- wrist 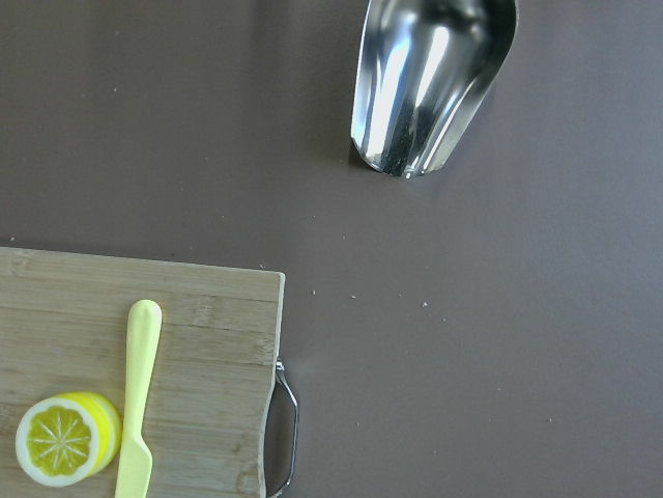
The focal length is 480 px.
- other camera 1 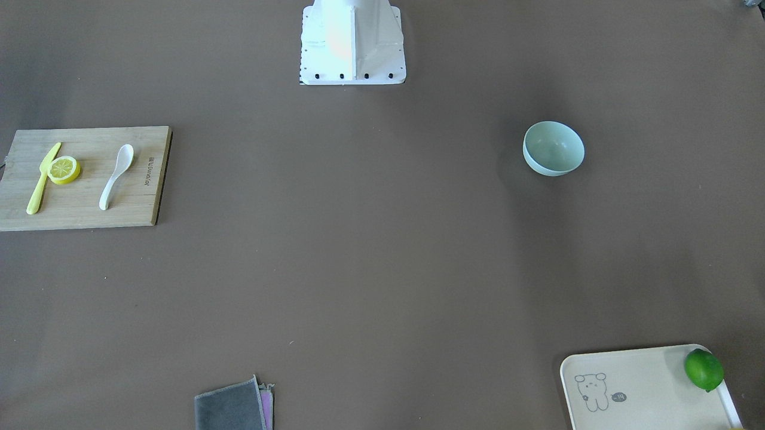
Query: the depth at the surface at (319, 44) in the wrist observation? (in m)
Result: Its depth is about 0.354m.
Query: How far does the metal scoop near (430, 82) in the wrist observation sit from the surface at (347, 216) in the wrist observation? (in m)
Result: I'd say 0.109m.
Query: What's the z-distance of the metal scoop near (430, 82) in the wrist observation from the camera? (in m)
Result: Roughly 0.331m.
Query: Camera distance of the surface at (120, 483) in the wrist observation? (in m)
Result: Maybe 0.330m.
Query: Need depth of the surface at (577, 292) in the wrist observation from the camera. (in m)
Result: The camera is 0.348m from the surface at (577, 292) in the wrist observation.
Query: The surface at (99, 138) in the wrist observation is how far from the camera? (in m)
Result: About 0.357m from the camera.
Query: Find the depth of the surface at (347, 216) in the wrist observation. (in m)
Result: That's 0.352m.
